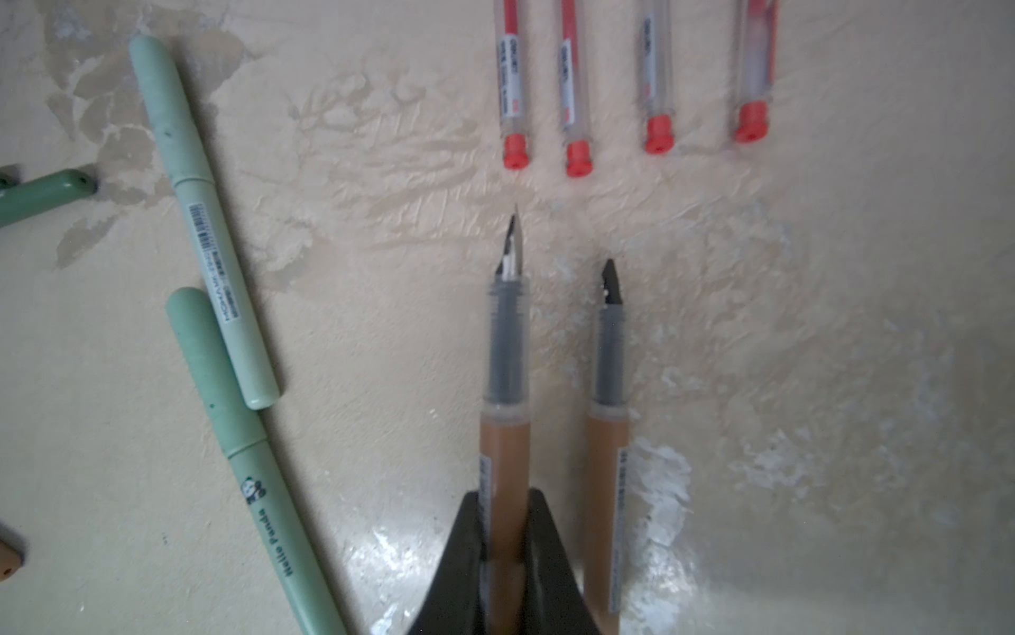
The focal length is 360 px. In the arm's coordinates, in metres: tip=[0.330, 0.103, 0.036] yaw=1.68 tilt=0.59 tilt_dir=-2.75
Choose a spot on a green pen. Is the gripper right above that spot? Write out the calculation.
Green pen: pixel (238, 428)
Spot straight below the gripper: (498, 517)
Error right in the image ≈ -0.091 m
Error up in the image ≈ 0.016 m
Image right, in the arm's axes = (cos(yaw), sin(yaw)) = (cos(1.68), sin(1.68)) = (-0.109, 0.994)
Image up, in the arm's axes = (-sin(yaw), cos(yaw)) = (-0.994, -0.109)
Move = error right * image right + error up * image up = -0.091 * (-0.109, 0.994) + 0.016 * (-0.994, -0.109) = (-0.006, -0.092) m
Target = tip + move = (0.330, 0.103) + (-0.006, -0.092) = (0.324, 0.011) m
Distance to move = sqrt((-0.006)^2 + (-0.092)^2) = 0.092 m
Lined up (within 0.02 m)? 0.092 >= 0.02, so no
